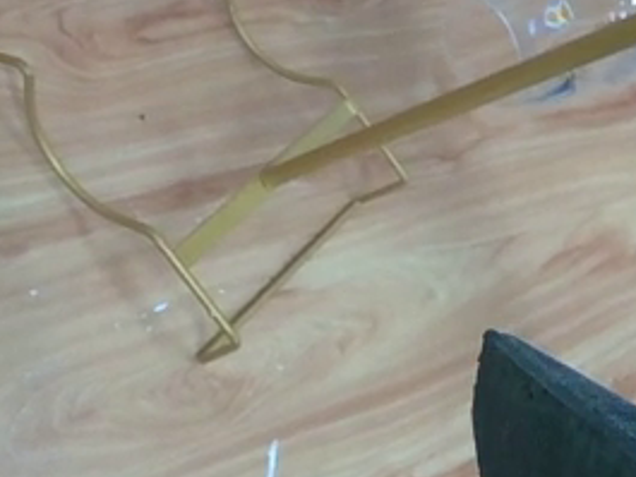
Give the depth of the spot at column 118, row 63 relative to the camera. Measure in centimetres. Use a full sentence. In camera coordinates, the spot at column 118, row 63 has a depth of 54.8 centimeters.
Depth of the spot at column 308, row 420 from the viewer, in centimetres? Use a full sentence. The estimated depth of the spot at column 308, row 420 from the camera is 57.9 centimeters.
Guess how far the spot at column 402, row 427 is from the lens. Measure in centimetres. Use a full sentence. The picture puts the spot at column 402, row 427 at a depth of 61.6 centimeters.
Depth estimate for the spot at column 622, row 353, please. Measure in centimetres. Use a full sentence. The depth at the spot at column 622, row 353 is 74.0 centimeters.
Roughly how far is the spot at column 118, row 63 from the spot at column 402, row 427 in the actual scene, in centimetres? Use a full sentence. The real-world distance between the spot at column 118, row 63 and the spot at column 402, row 427 is approximately 26.5 centimeters.
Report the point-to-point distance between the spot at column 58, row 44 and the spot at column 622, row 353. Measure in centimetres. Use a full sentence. The straight-line distance between the spot at column 58, row 44 and the spot at column 622, row 353 is 43.9 centimeters.
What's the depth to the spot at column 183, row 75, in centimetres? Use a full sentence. The z-distance from the camera to the spot at column 183, row 75 is 57.1 centimeters.
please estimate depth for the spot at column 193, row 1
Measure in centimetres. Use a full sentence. The depth of the spot at column 193, row 1 is 58.2 centimeters.
